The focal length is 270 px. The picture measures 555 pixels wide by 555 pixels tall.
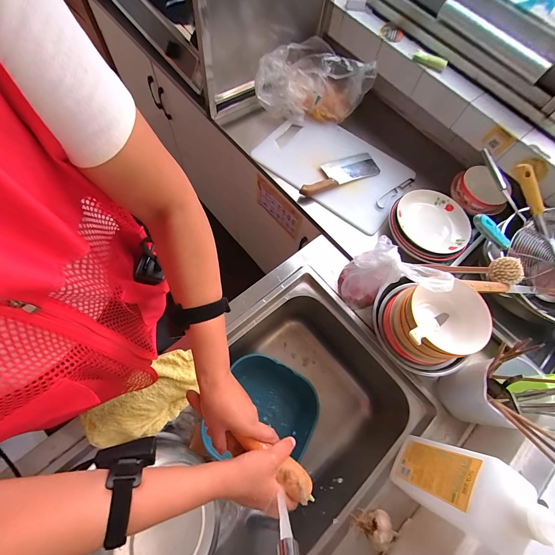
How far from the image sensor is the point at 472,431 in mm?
568

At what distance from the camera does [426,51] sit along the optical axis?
0.730 m

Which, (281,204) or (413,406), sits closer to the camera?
(413,406)

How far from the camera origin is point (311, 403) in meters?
0.698

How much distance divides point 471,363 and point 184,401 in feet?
2.026

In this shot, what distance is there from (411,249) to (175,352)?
23.71 inches

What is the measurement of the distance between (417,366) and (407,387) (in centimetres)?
7.1

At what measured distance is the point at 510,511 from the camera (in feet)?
1.055

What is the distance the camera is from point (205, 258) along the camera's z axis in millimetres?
347

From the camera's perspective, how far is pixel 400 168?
84.8cm

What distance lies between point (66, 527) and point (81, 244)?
276 mm

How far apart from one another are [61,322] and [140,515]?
23.2 centimetres

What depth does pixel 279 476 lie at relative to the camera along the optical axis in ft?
1.269

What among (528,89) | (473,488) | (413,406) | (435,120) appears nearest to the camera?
(473,488)

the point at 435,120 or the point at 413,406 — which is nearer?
the point at 413,406

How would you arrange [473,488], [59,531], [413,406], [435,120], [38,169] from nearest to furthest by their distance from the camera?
1. [38,169]
2. [59,531]
3. [473,488]
4. [413,406]
5. [435,120]

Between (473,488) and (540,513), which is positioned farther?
(473,488)

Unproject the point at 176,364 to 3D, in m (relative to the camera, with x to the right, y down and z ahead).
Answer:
(-0.209, 0.180, 0.564)

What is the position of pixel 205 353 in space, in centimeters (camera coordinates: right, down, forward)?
(-9.8, 10.3, 36.9)

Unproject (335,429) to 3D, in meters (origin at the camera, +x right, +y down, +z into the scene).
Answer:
(0.158, 0.416, 0.750)

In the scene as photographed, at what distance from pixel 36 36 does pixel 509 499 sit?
0.616 m

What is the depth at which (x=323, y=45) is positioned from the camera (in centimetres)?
75.0

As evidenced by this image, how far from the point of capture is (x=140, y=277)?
0.442 m
